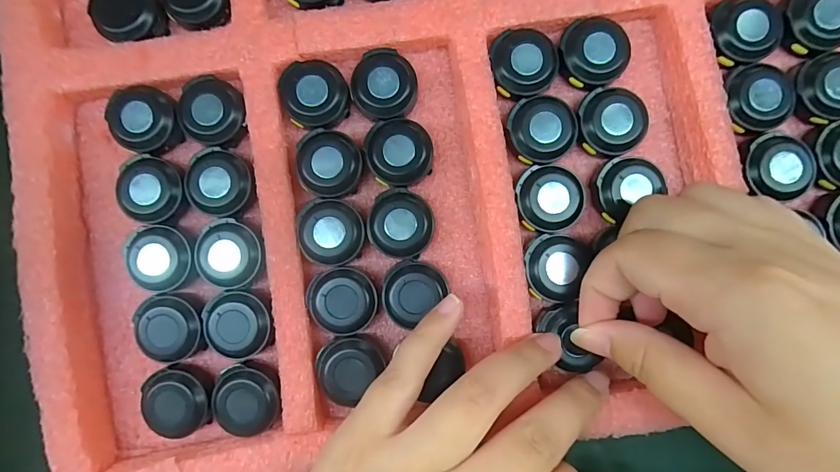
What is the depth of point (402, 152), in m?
0.182
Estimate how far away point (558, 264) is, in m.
0.178
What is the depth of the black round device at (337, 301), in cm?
18.4
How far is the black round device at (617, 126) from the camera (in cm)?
18.4
